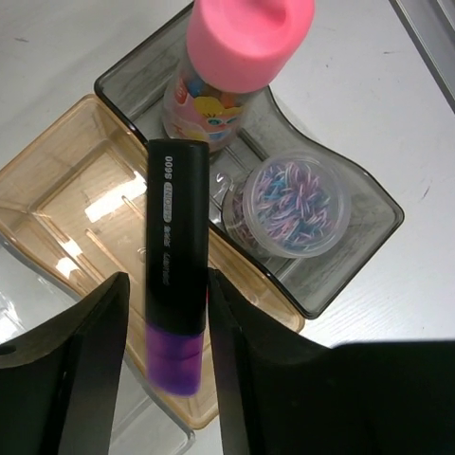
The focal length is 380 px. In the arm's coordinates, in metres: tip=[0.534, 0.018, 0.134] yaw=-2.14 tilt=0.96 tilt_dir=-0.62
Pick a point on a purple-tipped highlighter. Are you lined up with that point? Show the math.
Purple-tipped highlighter: at (177, 237)
Where the gripper would land if lowered straight down: (167, 278)
Error right in the picture ~ 0.002 m
Error up in the picture ~ 0.015 m
Picture right, in the arm's axes = (cos(yaw), sin(yaw)) = (cos(-2.14), sin(-2.14)) = (-0.539, -0.842)
Picture up, in the arm's axes = (-sin(yaw), cos(yaw)) = (0.842, -0.539)
Move = error right * picture right + error up * picture up = 0.002 * (-0.539, -0.842) + 0.015 * (0.842, -0.539) = (0.012, -0.010) m
Goal = tip + move = (0.534, 0.018) + (0.012, -0.010) = (0.546, 0.008) m
Distance to move = sqrt(0.012**2 + (-0.010)**2) = 0.016 m
Lined up (within 0.02 m)? 0.016 < 0.02, so yes
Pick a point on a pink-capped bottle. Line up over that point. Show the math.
Pink-capped bottle: at (241, 38)
Where the gripper would land if lowered straight down: (167, 278)
Error right in the picture ~ 0.025 m
Error up in the picture ~ 0.082 m
Picture right, in the arm's axes = (cos(yaw), sin(yaw)) = (cos(-2.14), sin(-2.14)) = (-0.539, -0.842)
Picture up, in the arm's axes = (-sin(yaw), cos(yaw)) = (0.842, -0.539)
Move = error right * picture right + error up * picture up = 0.025 * (-0.539, -0.842) + 0.082 * (0.842, -0.539) = (0.056, -0.065) m
Goal = tip + move = (0.534, 0.018) + (0.056, -0.065) = (0.590, -0.047) m
Distance to move = sqrt(0.056**2 + (-0.065)**2) = 0.086 m
Lined up to begin with (within 0.02 m)? 0.086 >= 0.02, so no
